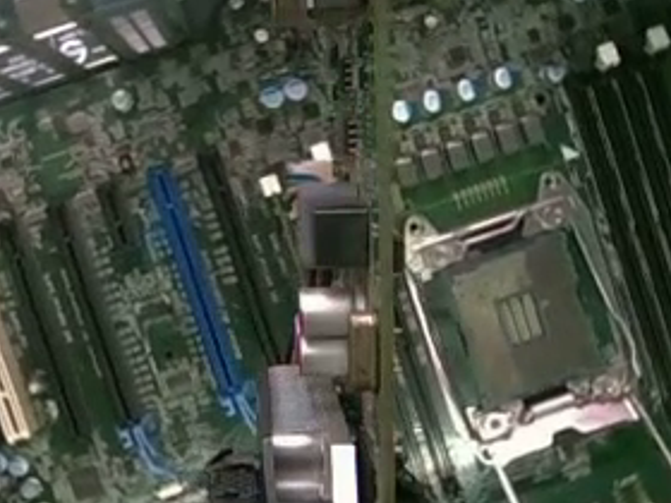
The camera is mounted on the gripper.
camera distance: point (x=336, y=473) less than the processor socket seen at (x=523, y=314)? yes
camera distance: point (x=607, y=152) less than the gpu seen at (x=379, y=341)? no
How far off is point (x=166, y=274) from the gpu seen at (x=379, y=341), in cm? 25.0 cm
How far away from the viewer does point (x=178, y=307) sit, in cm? 36.5 cm
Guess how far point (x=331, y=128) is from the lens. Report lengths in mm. 366 mm
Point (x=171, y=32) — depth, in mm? 321 mm
